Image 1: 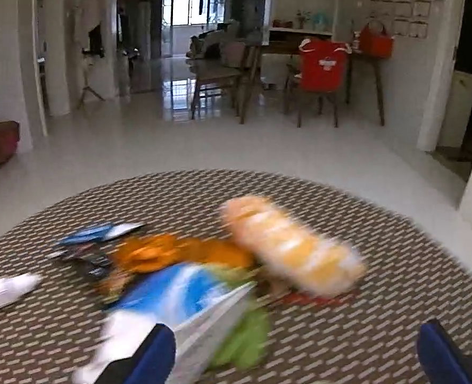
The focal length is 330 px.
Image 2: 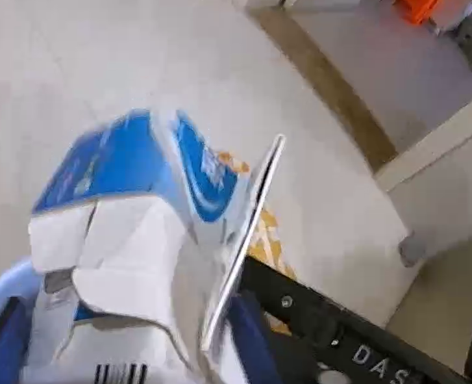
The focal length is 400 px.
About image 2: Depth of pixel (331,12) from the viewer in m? 2.12
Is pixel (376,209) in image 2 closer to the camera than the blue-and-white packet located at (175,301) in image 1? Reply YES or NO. NO.
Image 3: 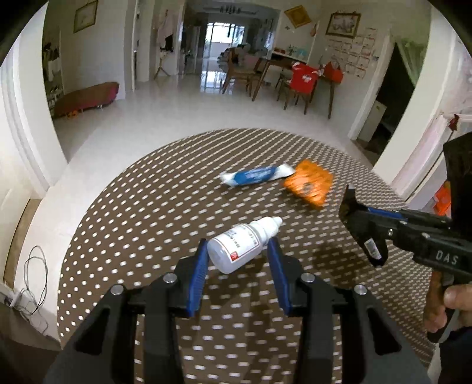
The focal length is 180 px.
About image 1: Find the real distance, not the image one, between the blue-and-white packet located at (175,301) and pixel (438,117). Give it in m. 3.16
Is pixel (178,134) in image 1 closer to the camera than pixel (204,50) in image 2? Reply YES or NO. NO.
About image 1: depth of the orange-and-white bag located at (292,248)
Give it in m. 0.24
